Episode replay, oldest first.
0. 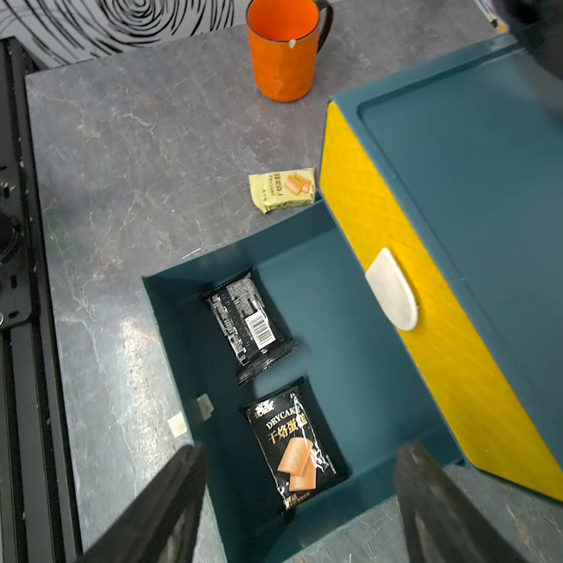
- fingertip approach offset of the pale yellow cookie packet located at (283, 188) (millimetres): 325
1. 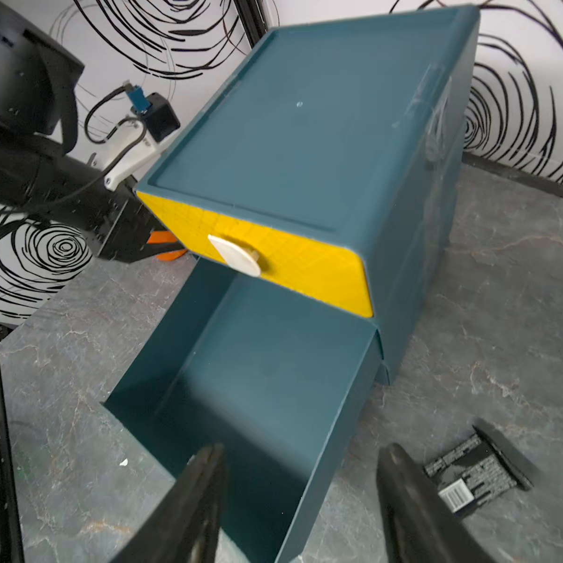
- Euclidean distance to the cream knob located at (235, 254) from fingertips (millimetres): 139
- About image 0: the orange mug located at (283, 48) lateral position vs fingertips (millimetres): left: 24
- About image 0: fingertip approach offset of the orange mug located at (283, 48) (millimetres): 378
